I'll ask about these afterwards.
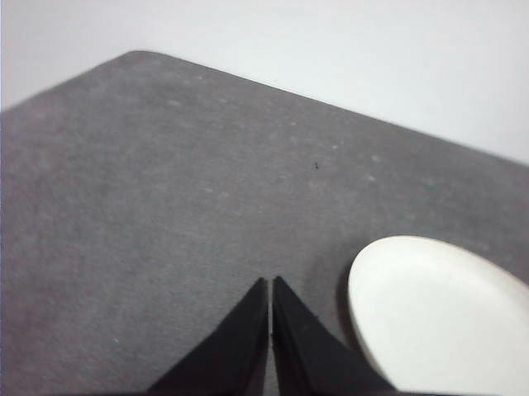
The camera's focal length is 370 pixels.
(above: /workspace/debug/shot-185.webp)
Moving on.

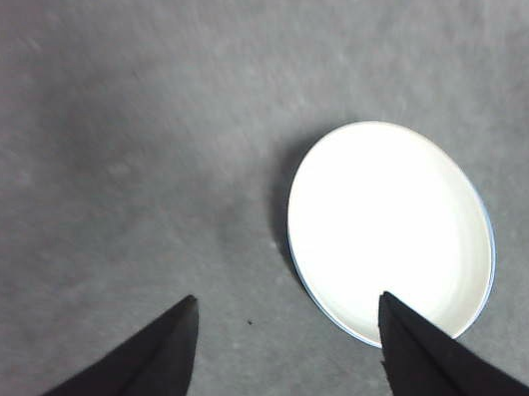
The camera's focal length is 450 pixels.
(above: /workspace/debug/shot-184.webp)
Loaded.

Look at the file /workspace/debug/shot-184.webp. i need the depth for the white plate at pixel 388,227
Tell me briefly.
It's roughly 42.8 centimeters from the lens.
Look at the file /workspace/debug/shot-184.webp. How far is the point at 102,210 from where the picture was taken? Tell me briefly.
38.1 centimeters from the camera.
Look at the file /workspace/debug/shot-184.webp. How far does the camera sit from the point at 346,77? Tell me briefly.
Depth: 48.1 centimeters.
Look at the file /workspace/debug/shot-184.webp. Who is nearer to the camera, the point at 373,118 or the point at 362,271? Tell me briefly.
The point at 362,271 is nearer the lens.
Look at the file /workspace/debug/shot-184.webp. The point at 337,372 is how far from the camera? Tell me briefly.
Around 37.5 centimeters.
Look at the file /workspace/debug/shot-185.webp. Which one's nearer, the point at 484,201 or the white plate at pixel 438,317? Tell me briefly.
The white plate at pixel 438,317.
